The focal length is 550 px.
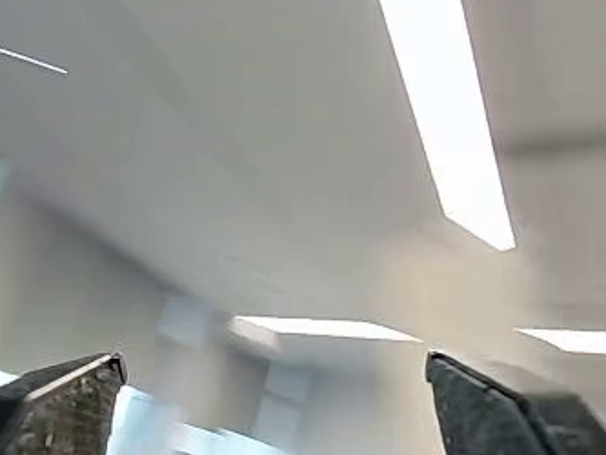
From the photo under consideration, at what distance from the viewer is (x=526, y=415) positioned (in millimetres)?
65

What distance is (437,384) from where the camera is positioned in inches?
3.69

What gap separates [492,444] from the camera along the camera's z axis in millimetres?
71

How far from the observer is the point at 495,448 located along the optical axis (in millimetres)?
70

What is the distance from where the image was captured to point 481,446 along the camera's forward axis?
7.4cm
